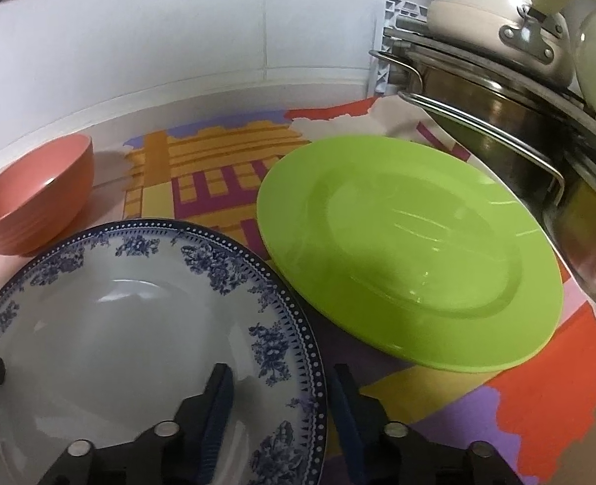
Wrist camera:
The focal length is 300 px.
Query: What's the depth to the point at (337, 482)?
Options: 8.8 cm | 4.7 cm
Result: 8.8 cm
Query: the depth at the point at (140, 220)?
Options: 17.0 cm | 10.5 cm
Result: 17.0 cm
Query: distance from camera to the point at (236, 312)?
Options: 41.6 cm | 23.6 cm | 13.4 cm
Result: 13.4 cm
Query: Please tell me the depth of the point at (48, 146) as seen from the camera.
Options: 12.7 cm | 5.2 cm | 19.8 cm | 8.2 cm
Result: 19.8 cm
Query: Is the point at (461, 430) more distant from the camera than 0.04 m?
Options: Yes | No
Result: Yes
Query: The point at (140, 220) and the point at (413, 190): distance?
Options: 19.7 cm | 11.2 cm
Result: 19.7 cm
